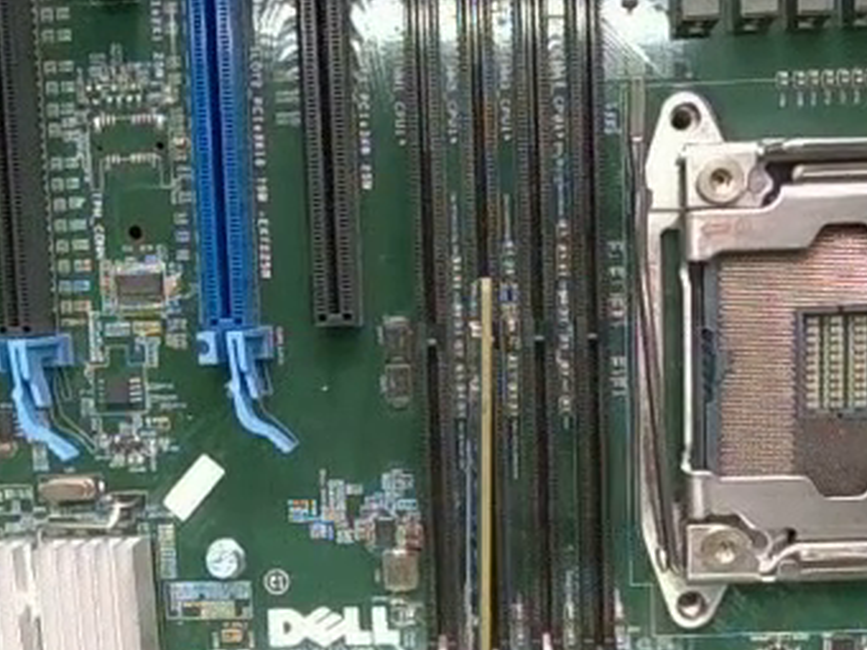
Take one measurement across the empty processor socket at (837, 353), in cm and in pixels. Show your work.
True size ≈ 8.2 cm
Edges: (837, 144), (837, 577)
Apparent size = 577 − 144 = 433 px
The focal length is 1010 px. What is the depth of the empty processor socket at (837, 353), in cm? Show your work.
Distance from the camera = focal length × true size / apparent size = 1010 × 8.2 / 433 = 19.1 cm
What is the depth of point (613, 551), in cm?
19.8
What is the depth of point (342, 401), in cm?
19.9
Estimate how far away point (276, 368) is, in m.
0.199
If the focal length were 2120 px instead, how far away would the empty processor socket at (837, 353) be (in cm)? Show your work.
Distance from the camera = focal length × true size / apparent size = 2120 × 8.2 / 433 = 40.1 cm
